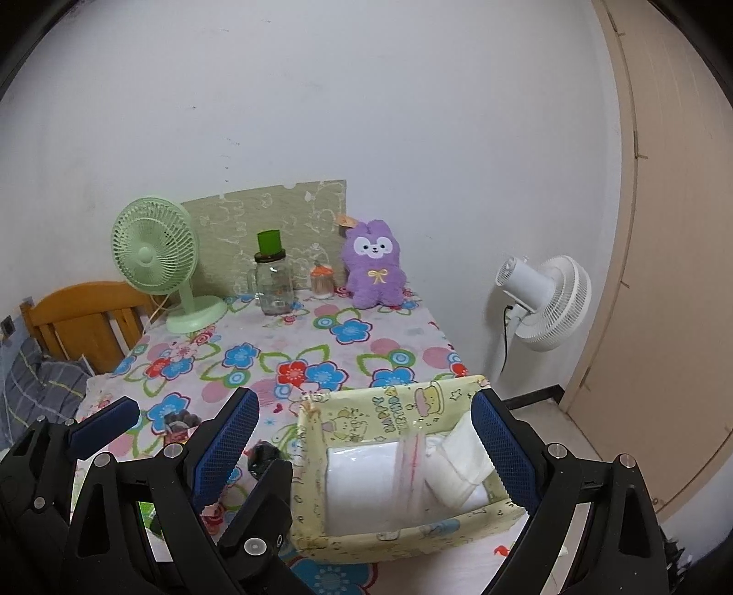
**If you edit the photo so the purple plush bunny and the white floor fan trade places, would the purple plush bunny then be on the left or right of the white floor fan?**
Right.

**If the arm adds an item to the right end of the row formed by the white floor fan and the purple plush bunny, which one does it go next to, the purple plush bunny or the white floor fan?**
The white floor fan.

